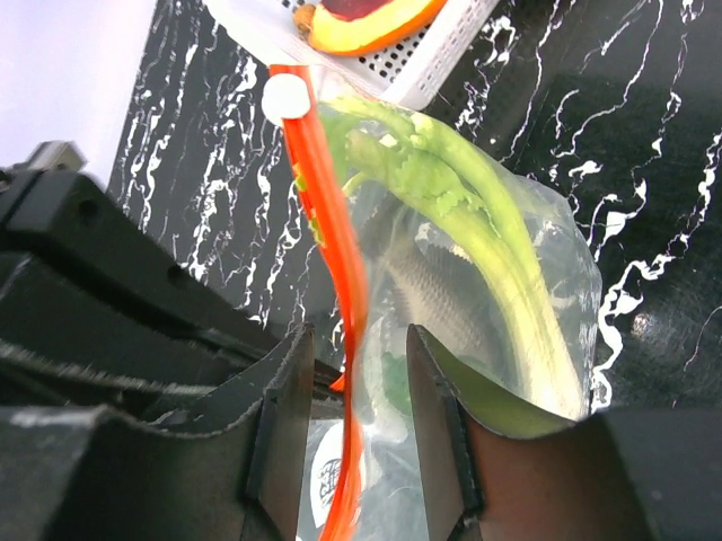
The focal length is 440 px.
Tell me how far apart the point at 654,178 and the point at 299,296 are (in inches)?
13.55

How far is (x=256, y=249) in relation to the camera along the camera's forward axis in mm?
523

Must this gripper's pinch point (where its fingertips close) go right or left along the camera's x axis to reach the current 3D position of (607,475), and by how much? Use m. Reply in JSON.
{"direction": "right", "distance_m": 0.021}

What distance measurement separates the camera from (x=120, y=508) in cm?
3.8

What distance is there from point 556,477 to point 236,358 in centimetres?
12.3

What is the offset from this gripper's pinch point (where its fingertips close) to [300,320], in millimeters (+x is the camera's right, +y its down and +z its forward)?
(-69, 31, 338)

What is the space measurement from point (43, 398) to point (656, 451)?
0.140 m

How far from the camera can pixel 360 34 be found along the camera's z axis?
41.5cm

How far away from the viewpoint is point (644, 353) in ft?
1.061

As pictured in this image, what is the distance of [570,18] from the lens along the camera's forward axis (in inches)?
14.04

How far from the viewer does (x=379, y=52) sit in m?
0.438

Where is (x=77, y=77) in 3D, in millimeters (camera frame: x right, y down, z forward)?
(-419, -288, 635)

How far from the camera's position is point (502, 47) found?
0.384 metres

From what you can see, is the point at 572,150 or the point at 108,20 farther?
the point at 108,20

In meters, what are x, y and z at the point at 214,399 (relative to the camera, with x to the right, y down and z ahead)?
(-0.029, 0.024, 0.084)

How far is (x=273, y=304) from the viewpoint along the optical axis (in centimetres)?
50.7

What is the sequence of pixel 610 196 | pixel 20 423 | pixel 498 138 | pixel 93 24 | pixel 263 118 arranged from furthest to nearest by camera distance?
pixel 93 24
pixel 263 118
pixel 498 138
pixel 610 196
pixel 20 423

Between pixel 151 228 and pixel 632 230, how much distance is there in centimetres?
58.8

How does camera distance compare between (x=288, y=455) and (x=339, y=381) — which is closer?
(x=288, y=455)

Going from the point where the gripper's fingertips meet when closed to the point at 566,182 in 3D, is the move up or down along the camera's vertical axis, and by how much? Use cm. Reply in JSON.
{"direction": "up", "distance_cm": 9.5}

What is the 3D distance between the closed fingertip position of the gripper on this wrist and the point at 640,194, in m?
0.286

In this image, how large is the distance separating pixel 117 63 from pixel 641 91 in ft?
2.294

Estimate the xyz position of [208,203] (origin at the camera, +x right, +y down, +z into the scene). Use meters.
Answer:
(-0.203, -0.093, 0.569)

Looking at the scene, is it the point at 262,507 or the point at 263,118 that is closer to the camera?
the point at 262,507

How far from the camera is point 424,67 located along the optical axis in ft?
1.028

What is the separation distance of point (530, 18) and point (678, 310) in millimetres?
265

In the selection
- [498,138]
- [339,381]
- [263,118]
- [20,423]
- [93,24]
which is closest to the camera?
[20,423]
